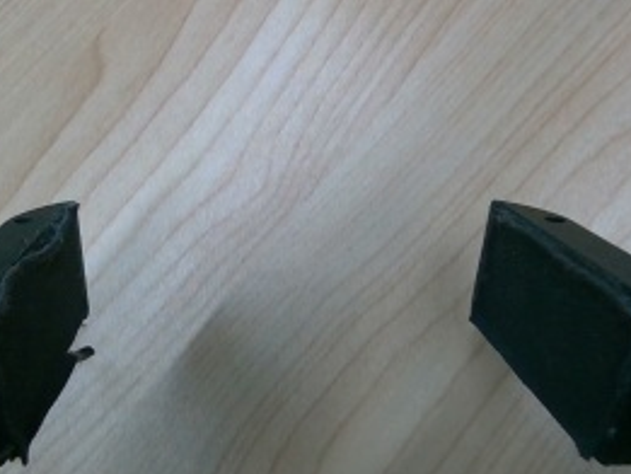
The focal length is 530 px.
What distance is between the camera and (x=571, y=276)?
0.079 m

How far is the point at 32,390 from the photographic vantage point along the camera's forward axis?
7.4 centimetres

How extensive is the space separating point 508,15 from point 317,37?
0.151 feet

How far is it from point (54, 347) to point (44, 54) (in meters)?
0.109

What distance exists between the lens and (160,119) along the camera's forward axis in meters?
0.137

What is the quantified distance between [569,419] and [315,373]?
0.047m

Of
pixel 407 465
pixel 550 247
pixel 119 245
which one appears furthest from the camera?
pixel 119 245

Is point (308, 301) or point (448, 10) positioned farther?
point (448, 10)

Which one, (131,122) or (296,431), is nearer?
(296,431)

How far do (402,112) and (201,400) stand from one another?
0.267ft

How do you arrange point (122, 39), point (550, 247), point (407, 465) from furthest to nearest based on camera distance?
point (122, 39), point (407, 465), point (550, 247)

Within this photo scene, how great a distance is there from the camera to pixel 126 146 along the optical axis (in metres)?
0.136

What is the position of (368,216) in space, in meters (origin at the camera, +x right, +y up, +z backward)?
(0.011, 0.005, -0.122)

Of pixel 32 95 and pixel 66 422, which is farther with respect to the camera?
pixel 32 95

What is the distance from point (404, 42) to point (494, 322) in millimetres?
75

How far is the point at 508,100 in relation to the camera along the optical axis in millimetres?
127

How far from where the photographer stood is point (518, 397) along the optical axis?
106 millimetres

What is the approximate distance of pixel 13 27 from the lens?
6.15 inches

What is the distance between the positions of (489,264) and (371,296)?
0.027 meters

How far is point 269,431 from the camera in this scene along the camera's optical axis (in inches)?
4.26

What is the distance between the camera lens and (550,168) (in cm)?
12.1

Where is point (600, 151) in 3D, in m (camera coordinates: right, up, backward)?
(0.060, 0.018, -0.121)

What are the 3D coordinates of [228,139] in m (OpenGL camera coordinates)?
(-0.023, 0.025, -0.133)
